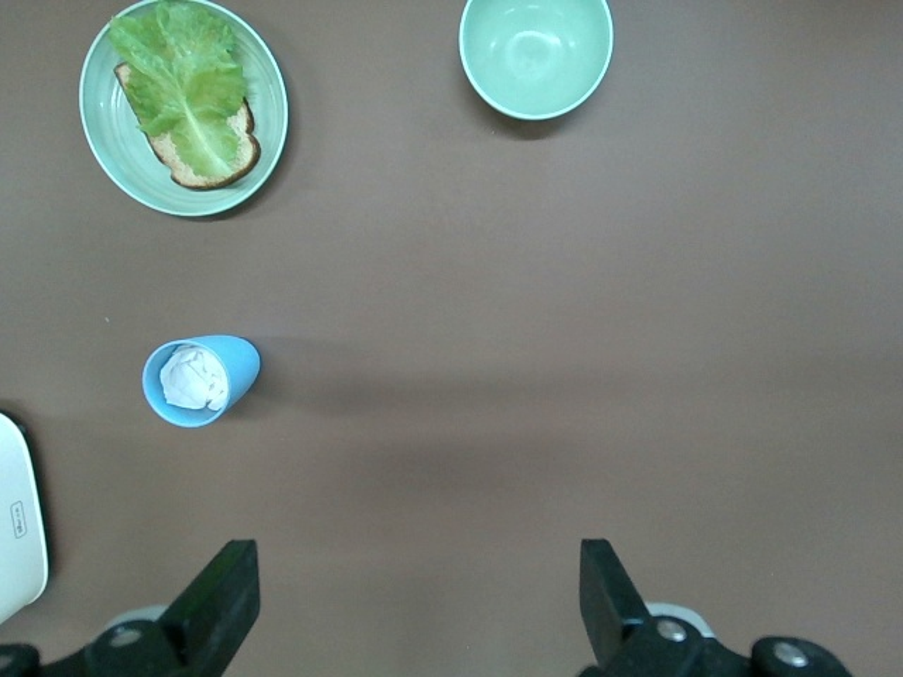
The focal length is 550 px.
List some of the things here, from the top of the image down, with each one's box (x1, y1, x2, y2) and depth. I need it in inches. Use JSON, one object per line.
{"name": "green bowl", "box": [459, 0, 614, 120], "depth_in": 20.2}
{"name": "green lettuce leaf", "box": [109, 0, 247, 176], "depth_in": 19.6}
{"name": "green plate", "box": [79, 0, 289, 217], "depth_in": 20.7}
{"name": "bread slice", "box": [114, 63, 261, 190], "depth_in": 20.5}
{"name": "blue cup", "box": [143, 334, 261, 427], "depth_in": 20.4}
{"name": "white crumpled paper", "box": [159, 346, 229, 412], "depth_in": 20.5}
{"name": "white plastic device", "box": [0, 413, 49, 623], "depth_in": 22.7}

